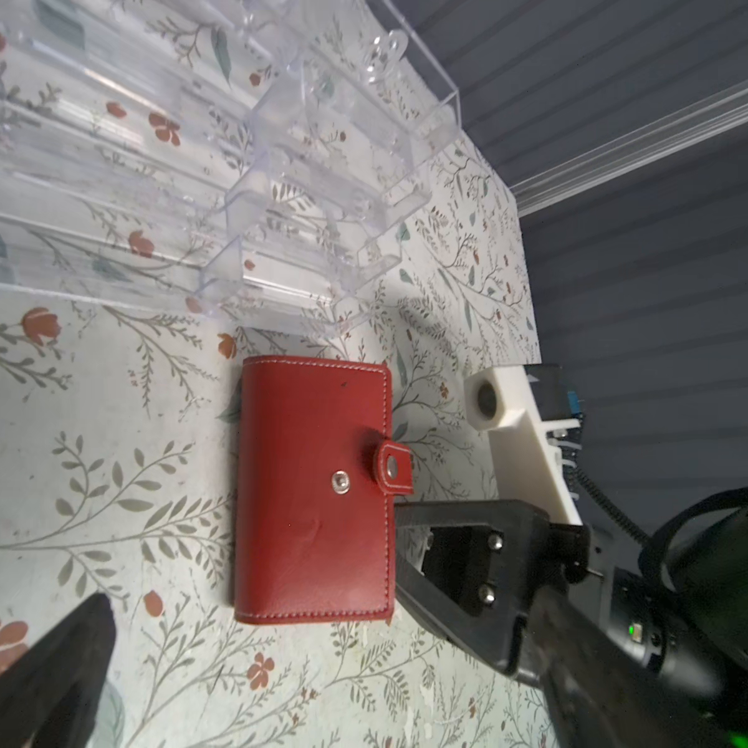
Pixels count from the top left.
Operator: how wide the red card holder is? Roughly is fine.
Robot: 0.07 meters
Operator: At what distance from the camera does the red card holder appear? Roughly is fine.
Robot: 0.18 meters
